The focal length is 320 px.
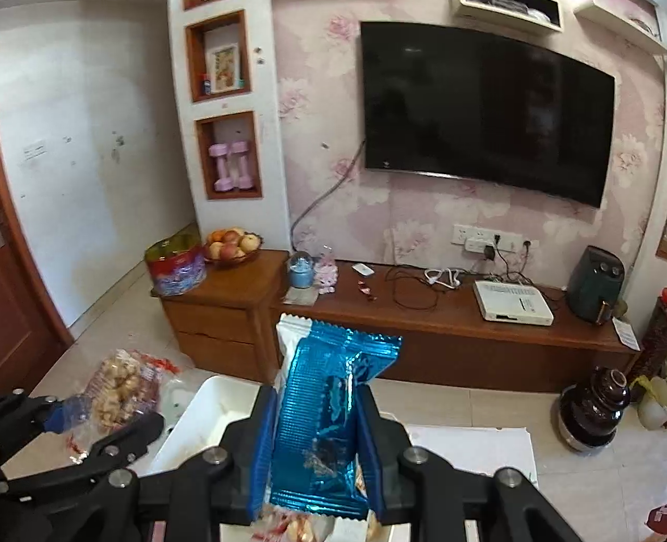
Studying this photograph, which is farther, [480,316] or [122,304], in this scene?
[122,304]

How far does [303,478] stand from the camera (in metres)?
0.091

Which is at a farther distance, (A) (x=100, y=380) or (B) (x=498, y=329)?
(B) (x=498, y=329)

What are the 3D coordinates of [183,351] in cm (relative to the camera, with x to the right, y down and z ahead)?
(-70.5, 36.5, 134.7)

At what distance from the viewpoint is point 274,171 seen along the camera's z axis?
1.270 m

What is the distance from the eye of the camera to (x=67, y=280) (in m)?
1.557

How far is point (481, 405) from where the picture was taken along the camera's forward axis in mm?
1190

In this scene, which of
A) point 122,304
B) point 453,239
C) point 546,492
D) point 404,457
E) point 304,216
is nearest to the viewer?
point 404,457

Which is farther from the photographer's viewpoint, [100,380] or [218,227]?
[218,227]

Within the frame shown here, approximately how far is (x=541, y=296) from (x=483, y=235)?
0.374 m

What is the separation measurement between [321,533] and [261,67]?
4.474 ft

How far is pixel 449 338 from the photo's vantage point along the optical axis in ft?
3.743

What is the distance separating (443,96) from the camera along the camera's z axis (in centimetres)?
101.8

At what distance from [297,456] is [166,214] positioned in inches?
114.51

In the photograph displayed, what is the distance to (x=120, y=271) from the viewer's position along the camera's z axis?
6.756ft

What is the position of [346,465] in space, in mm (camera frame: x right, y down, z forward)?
(5, 65, 94)

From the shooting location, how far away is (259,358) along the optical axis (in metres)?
1.237

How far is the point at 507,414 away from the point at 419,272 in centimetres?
76.2

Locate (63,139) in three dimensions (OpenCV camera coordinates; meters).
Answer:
(-1.676, -0.924, 1.362)

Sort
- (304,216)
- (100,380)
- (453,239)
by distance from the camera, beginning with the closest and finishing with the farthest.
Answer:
(100,380), (453,239), (304,216)

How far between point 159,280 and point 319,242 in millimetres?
747

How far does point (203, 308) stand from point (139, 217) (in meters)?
1.623

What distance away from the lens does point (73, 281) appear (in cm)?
161.5
